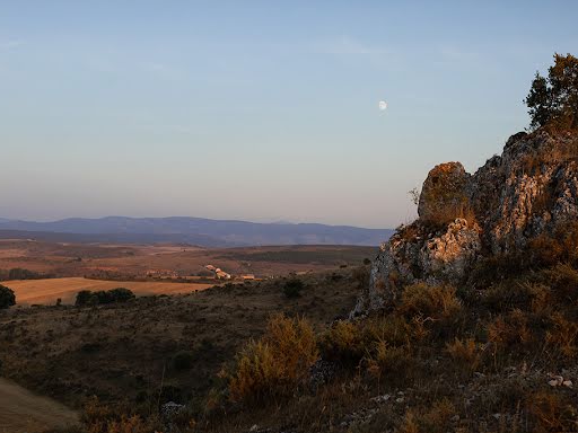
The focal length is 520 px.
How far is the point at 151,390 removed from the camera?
22896 mm

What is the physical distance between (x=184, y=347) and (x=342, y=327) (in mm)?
20170

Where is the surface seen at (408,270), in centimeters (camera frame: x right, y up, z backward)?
(294, -133, -1295)

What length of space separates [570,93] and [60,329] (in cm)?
3132

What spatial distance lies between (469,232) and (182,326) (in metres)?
22.8

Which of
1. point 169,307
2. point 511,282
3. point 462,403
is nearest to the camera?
point 462,403

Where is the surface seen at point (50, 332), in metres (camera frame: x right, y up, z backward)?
(-15.29, -7.40, -33.19)

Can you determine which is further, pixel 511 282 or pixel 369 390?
pixel 511 282

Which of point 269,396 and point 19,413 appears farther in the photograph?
point 19,413

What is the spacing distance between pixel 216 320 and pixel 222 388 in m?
21.4

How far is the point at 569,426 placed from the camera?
18.1 feet

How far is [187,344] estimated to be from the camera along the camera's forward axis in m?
28.4

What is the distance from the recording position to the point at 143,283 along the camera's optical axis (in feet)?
249

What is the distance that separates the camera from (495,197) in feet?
47.7

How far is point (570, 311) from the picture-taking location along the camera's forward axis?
8.55 metres

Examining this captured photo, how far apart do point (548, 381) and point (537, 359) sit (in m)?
0.90

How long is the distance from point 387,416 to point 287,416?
5.53 feet

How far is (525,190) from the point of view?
12847 mm

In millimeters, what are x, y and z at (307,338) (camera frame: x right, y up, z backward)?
(329, -2193, -9358)

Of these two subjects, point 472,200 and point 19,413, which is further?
point 19,413

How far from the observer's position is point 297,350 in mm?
9185

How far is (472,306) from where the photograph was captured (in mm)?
10296

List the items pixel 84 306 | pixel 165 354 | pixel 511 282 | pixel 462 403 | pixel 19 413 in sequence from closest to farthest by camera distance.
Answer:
pixel 462 403, pixel 511 282, pixel 19 413, pixel 165 354, pixel 84 306
